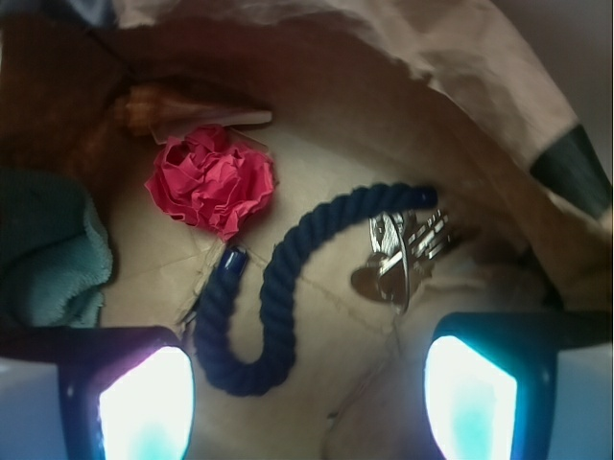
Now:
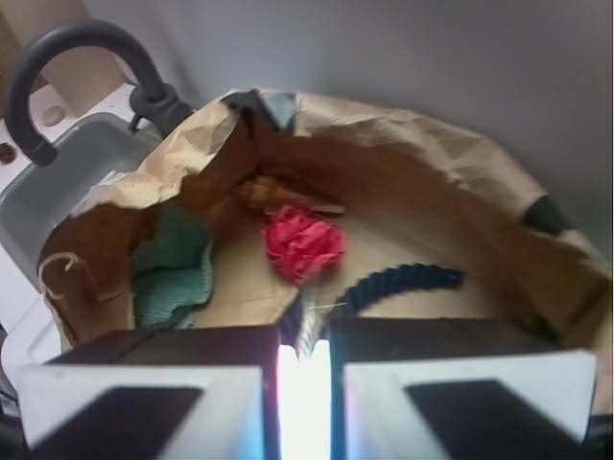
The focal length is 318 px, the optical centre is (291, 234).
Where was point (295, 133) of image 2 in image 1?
[122, 23]
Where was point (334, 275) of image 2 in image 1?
[271, 212]
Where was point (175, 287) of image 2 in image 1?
[60, 273]
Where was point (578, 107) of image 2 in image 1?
out of view
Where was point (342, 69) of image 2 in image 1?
out of view
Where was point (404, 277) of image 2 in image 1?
[361, 205]
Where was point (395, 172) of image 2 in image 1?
[333, 53]
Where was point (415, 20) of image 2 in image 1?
out of view
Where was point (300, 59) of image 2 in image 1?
out of view
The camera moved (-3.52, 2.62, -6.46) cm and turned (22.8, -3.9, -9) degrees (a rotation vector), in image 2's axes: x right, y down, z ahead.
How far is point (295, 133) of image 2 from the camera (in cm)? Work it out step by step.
Same point in image 1: (122, 23)
Lens distortion: too large to triangulate
Depth by eye ≈ 16.6 cm
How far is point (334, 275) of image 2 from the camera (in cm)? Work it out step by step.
Same point in image 1: (271, 212)
Lens distortion: small
With the camera's turn undone = (271, 212) rotated by (-22.8, 3.9, 9) degrees = (286, 341)
Parallax in y = 341 − 275 = 66 px
Pixels from centre = 341 − 234 = 107 px
Depth = (focal length × move down − pixels from centre × move ahead) ÷ parallax = (318 × 2.62 − 107 × (-6.46)) ÷ 66 = (833.16 − (-691.22)) ÷ 66 = 1524.38 ÷ 66 = 23.1 cm
